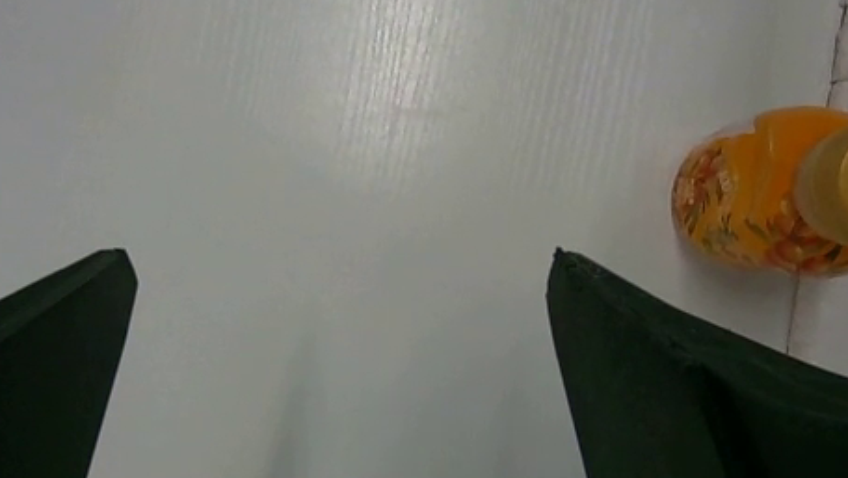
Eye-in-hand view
teleop check: sideways distance from claw to the orange bottle @ (811, 188), in m?
Right by 0.150 m.
How far ahead, along the approach direction, is the orange bottle @ (811, 188) from the gripper fingers, in m?
0.064 m.
